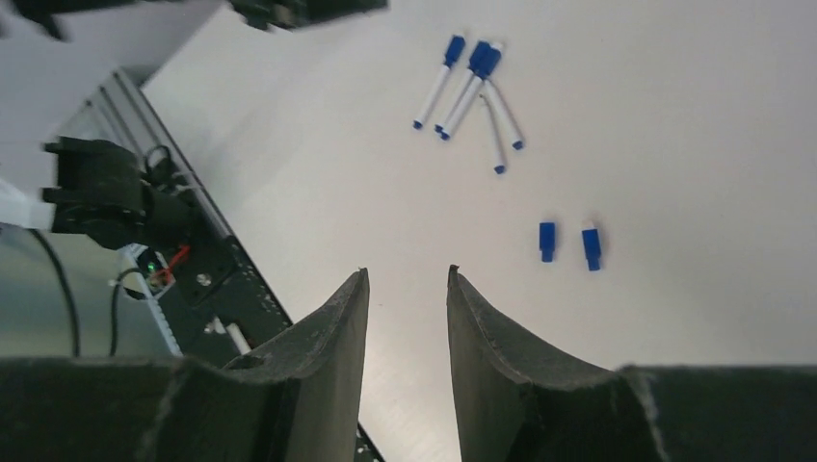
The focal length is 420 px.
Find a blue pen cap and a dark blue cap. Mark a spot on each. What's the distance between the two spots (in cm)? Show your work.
Blue pen cap: at (458, 40), depth ~ 43.1 cm
Dark blue cap: at (545, 226), depth ~ 35.8 cm
Difference in the image plane ~ 20.6 cm
Depth difference = 43.1 - 35.8 = 7.3 cm
Distance = sqrt(difference in the image plane**2 + depth difference**2) = sqrt(20.6**2 + 7.3**2) = 21.9 cm
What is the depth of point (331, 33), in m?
0.503
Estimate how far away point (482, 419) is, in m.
0.076
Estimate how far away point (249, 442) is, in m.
0.045
